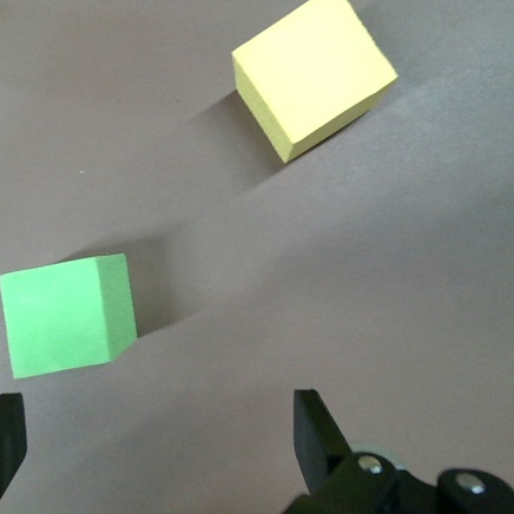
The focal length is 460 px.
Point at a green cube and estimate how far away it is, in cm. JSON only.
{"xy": [67, 310], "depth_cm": 25.3}
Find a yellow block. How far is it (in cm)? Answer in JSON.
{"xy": [314, 71], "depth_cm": 23.6}
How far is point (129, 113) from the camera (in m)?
0.314
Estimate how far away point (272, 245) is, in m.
0.297
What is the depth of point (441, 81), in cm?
28.2
